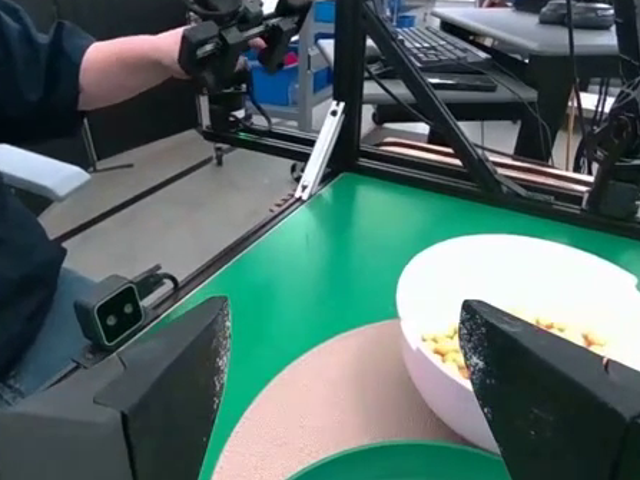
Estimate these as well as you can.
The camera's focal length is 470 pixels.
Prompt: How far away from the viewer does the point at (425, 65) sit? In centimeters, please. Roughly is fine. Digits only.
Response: 105

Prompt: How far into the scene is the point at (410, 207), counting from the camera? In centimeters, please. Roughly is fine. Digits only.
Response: 65

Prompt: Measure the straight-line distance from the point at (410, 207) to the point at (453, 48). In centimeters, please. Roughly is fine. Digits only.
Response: 74

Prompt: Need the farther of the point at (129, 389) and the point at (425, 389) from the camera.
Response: point at (425, 389)

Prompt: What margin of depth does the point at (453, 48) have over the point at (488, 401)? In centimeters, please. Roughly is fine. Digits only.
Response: 110

